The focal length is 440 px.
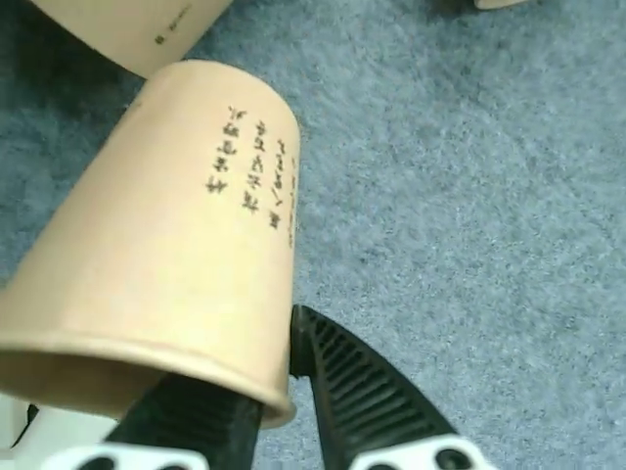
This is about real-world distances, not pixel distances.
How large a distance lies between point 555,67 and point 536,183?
5.7 cm

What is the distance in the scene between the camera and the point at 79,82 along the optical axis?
0.581ft

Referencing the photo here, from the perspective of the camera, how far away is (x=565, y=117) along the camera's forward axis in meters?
0.226

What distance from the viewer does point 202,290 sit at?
0.088m

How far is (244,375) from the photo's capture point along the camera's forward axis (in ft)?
0.287

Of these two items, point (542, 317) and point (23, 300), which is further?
point (542, 317)

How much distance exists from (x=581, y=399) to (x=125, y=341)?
296 millimetres

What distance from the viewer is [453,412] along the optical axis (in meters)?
0.261

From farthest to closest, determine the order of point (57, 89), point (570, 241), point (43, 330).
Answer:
1. point (570, 241)
2. point (57, 89)
3. point (43, 330)

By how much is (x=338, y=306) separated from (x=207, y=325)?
0.147 meters

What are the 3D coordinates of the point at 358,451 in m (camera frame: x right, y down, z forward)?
(0.007, 0.038, 0.078)

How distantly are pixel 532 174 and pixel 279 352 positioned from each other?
0.186 m

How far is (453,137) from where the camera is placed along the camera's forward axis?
0.216 m

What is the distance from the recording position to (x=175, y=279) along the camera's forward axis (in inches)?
3.40

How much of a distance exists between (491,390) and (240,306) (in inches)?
8.68

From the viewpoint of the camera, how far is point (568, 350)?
0.267 metres

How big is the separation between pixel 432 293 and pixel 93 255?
186mm

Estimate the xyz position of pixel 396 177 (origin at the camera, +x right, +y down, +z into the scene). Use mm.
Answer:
(37, -28, 215)

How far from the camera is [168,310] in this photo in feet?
0.270

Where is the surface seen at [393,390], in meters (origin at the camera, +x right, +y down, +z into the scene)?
(0.015, 0.032, 0.092)

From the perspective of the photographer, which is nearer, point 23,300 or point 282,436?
point 23,300

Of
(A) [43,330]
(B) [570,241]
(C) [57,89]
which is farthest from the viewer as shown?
(B) [570,241]

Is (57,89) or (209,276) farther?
(57,89)
